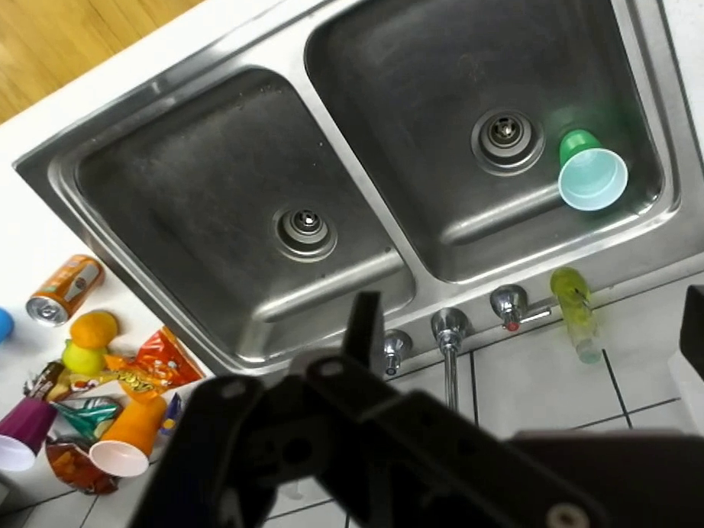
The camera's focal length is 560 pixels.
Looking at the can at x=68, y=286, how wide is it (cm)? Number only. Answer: 5.6
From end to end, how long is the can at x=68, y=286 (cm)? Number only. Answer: 11.5
